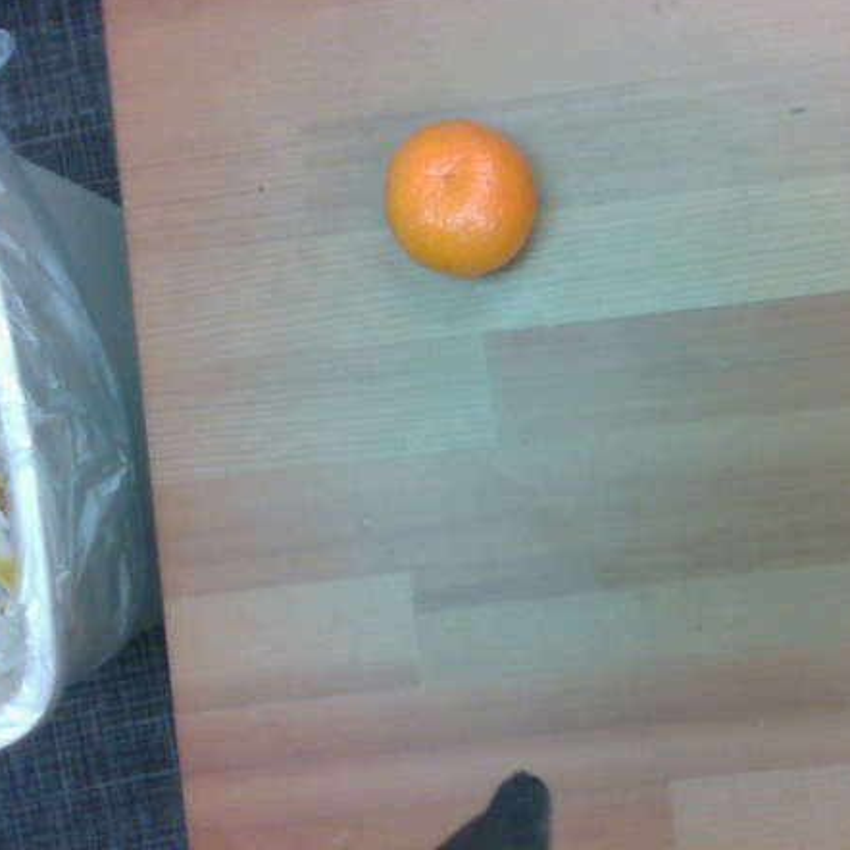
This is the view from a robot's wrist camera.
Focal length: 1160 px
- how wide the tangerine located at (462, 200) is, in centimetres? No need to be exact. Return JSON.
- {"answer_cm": 5}
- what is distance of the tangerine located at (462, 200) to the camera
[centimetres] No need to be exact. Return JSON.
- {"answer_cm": 39}
